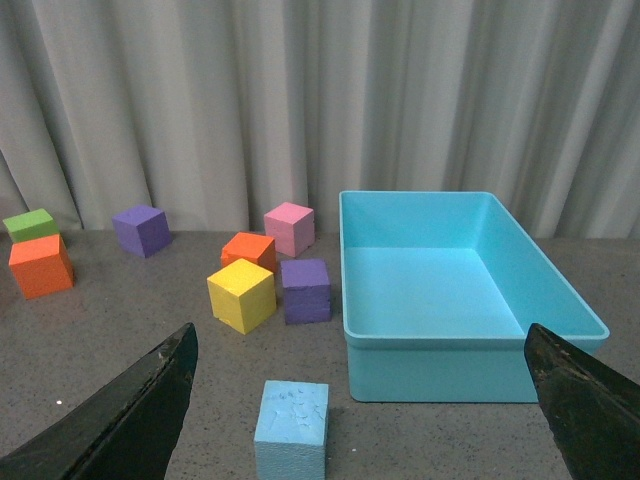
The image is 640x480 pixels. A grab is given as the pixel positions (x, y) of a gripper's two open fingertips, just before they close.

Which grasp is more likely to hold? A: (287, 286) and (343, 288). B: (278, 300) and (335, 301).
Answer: B

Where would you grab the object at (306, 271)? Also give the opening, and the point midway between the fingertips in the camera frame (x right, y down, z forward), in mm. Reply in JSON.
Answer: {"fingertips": [[277, 285], [333, 287]], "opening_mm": 74, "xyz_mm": [-21, 55, 529]}

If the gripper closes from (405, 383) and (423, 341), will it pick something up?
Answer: Yes

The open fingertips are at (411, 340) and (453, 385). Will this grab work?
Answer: Yes

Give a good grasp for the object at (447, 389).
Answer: [[323, 294], [363, 309]]

